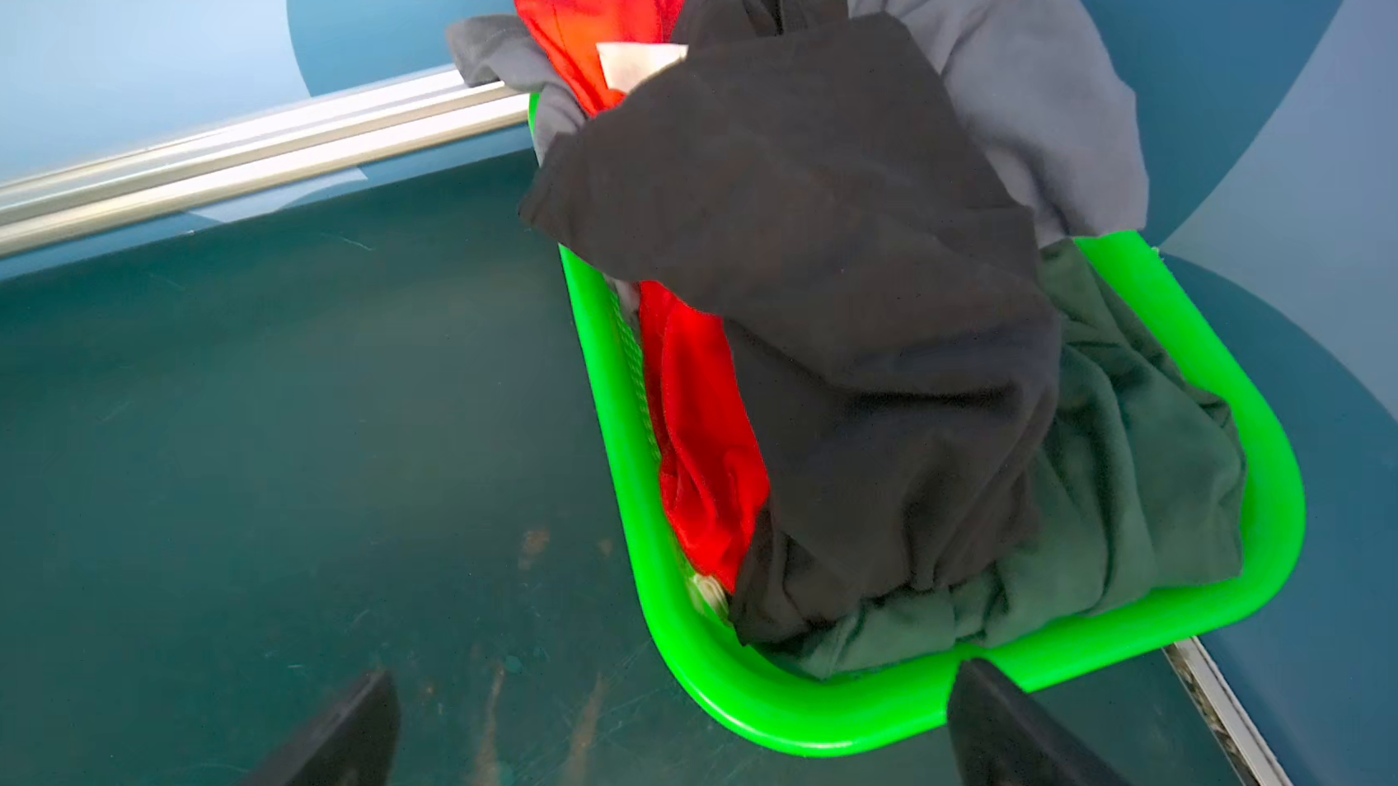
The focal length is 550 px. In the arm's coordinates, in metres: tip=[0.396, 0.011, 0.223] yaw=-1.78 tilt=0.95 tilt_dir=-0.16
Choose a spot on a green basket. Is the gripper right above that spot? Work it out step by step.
Green basket: at (800, 720)
Spot straight below the gripper: (670, 704)
Error right in the image ~ 0.047 m
Error up in the image ~ -0.005 m
Image right, in the arm's axes = (cos(yaw), sin(yaw)) = (cos(-1.78), sin(-1.78)) = (-0.208, -0.978)
Image up, in the arm's axes = (-sin(yaw), cos(yaw)) = (0.978, -0.208)
Move = error right * image right + error up * image up = 0.047 * (-0.208, -0.978) + (-0.005) * (0.978, -0.208) = (-0.015, -0.045) m
Goal = tip + move = (0.396, 0.011) + (-0.015, -0.045) = (0.381, -0.034) m
Distance to move = sqrt((-0.015)**2 + (-0.045)**2) = 0.047 m
Lined up (within 0.02 m)? 0.047 >= 0.02, so no
